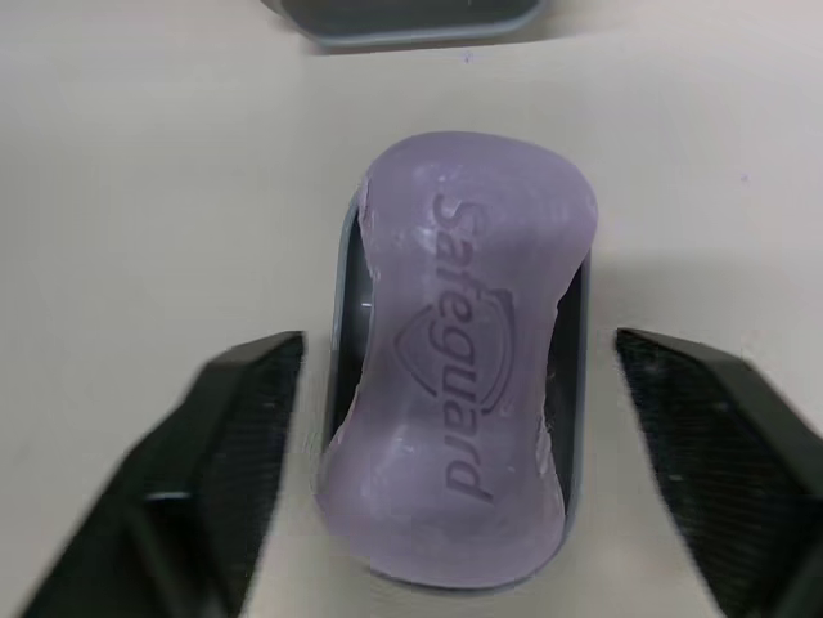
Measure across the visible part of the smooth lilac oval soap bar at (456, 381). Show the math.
Physical span ≈ 7.3 cm
Opposite edges: (431, 585), (487, 135)
Span in pixels = √((487 - 431)² + (585 - 135)²) = 453 px
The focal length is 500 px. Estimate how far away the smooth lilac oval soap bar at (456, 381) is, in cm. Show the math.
Depth = focal length × physical span / span in pixels = 500 × 7.3 / 453 = 8.1 cm
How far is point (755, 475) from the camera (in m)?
0.062
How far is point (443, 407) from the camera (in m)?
0.078
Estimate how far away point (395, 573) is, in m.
0.078
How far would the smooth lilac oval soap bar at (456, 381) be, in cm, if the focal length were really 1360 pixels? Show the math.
Depth = focal length × physical span / span in pixels = 1360 × 7.3 / 453 = 21.9 cm
